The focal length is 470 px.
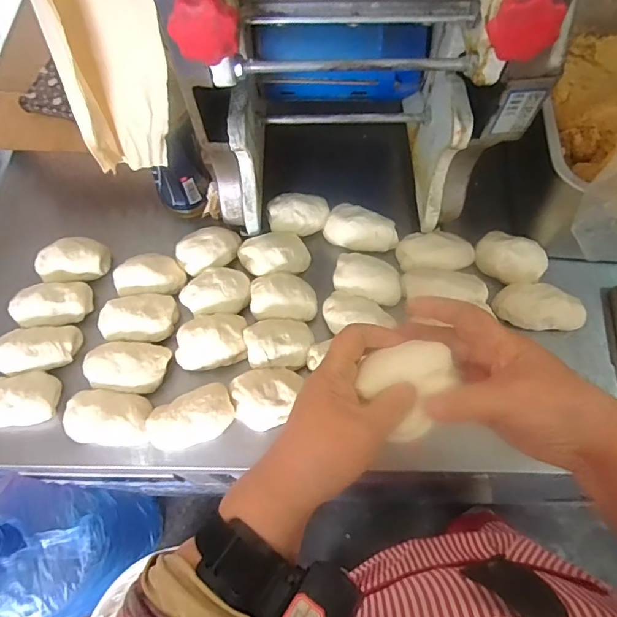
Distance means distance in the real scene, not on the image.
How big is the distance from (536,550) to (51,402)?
475mm

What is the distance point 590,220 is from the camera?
428 mm

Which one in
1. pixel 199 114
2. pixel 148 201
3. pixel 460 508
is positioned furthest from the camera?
pixel 460 508

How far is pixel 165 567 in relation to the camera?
26.7 cm

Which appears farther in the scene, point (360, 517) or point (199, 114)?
point (360, 517)

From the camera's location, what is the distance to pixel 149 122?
17.99 inches

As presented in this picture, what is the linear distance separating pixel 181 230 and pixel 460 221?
16.10 inches

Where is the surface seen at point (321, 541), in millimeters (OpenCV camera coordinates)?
(33, 577, 1157)

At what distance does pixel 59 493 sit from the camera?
0.850 metres

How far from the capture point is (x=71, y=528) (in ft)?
2.688

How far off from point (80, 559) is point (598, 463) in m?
0.863

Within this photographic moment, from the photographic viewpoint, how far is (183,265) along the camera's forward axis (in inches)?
22.02

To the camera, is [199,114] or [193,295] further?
[193,295]

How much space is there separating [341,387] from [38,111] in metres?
0.541

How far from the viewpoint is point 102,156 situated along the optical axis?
18.01 inches

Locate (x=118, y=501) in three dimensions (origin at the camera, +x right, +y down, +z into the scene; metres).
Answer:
(-0.400, 0.406, 0.985)

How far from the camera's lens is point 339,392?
295 millimetres

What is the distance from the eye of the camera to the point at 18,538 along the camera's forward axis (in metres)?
0.807

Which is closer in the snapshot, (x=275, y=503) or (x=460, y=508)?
(x=275, y=503)

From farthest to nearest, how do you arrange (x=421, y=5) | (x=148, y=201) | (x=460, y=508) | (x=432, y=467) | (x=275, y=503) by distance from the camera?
(x=460, y=508) > (x=148, y=201) > (x=432, y=467) > (x=421, y=5) > (x=275, y=503)

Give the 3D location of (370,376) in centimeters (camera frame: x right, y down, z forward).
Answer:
(4.2, 4.6, 31.7)

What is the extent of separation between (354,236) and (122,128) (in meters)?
0.278

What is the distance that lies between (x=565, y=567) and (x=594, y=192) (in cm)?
31.5
